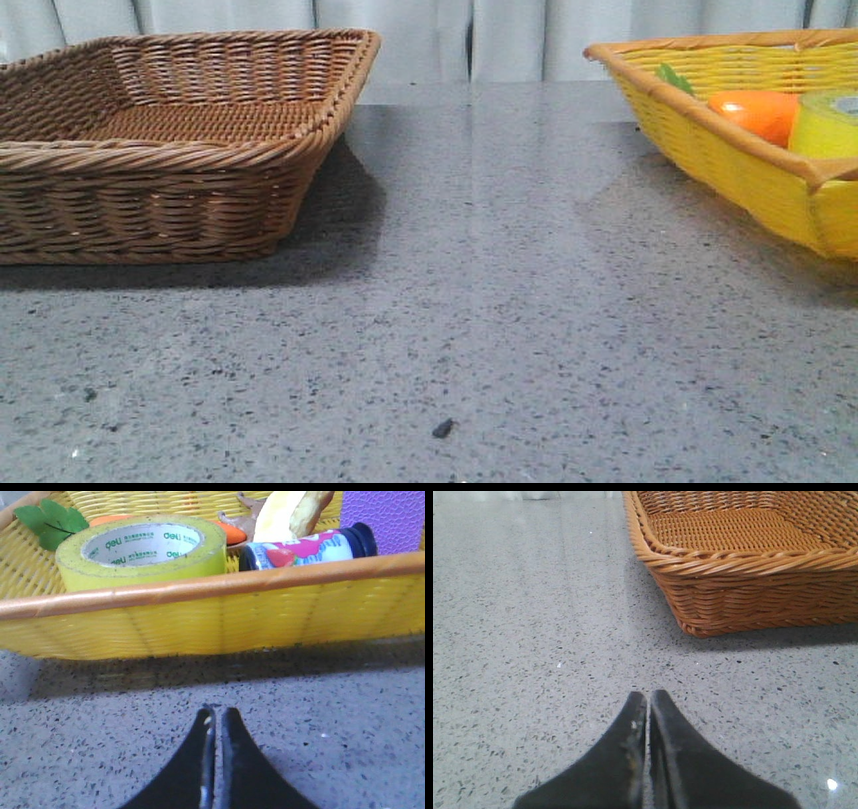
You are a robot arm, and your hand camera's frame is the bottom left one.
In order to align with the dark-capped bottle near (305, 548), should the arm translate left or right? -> right
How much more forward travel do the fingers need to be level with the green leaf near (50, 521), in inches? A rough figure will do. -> 8 inches
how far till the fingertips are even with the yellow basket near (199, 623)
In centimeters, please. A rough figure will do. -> 6 centimeters
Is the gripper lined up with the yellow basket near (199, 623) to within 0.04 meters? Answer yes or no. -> yes
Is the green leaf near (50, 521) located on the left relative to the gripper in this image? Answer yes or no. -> yes
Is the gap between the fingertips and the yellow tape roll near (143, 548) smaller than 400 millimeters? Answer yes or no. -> yes
